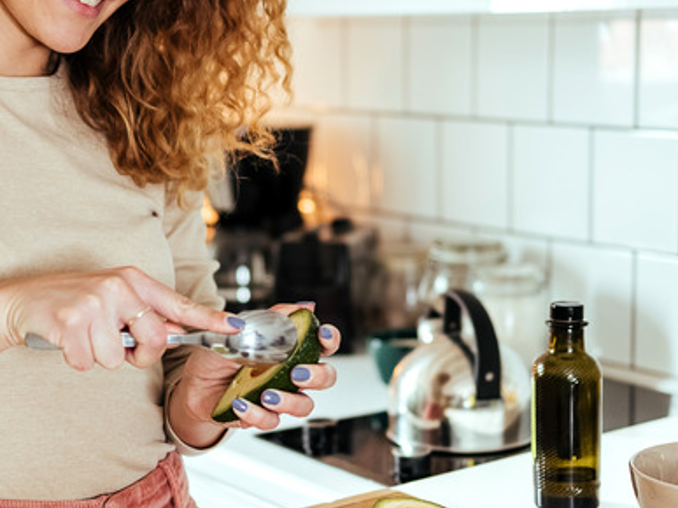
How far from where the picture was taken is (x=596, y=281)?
215 cm

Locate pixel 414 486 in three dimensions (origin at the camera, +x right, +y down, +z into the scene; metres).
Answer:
(0.08, 0.26, 1.49)

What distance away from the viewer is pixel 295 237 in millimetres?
2362

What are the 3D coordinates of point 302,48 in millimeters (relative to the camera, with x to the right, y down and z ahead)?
(-75, -419, 2697)

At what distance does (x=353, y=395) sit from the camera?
2.11 meters

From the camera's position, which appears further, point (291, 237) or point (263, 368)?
point (291, 237)

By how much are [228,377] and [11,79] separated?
38 centimetres

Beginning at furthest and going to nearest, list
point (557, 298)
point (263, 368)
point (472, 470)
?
point (557, 298) → point (472, 470) → point (263, 368)

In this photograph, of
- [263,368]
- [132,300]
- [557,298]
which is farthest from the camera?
[557,298]

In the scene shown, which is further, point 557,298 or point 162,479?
point 557,298

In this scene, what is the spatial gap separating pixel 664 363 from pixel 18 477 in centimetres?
112

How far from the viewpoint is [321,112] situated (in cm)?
265

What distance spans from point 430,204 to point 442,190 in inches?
1.8

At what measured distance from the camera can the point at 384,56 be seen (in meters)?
2.49

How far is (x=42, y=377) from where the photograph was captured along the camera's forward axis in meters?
1.27

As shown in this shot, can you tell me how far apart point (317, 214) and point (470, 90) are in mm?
455

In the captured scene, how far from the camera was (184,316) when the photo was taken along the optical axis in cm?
112

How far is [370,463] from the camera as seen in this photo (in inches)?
70.0

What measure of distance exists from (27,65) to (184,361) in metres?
0.36

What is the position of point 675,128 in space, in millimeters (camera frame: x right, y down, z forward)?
(493, -185, 2003)

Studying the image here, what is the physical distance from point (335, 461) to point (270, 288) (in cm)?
62

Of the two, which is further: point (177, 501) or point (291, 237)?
point (291, 237)

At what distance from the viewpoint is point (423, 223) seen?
2.46 meters
